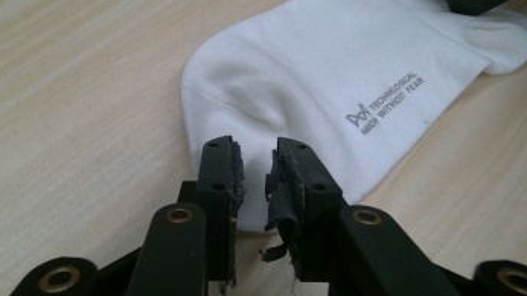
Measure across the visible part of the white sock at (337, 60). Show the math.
Real size ≈ 8.3 cm
Edges: (292, 0), (406, 153)
Size in the image = √((406 − 292)² + (153 − 0)²) = 191 px
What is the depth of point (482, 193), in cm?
12.6
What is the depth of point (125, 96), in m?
0.126
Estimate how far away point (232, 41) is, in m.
0.128
